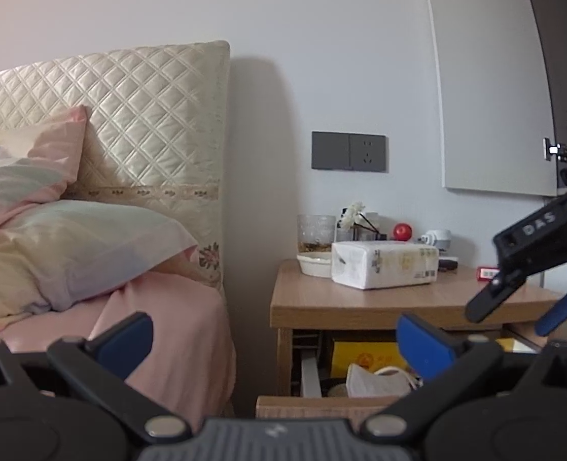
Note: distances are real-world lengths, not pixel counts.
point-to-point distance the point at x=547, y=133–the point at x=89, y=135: 44.5 in
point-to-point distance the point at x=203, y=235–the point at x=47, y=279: 15.4 in
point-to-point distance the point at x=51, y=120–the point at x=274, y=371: 29.8 in
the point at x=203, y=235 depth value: 28.5 in
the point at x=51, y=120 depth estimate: 26.2 in
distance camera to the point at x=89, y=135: 27.6 in
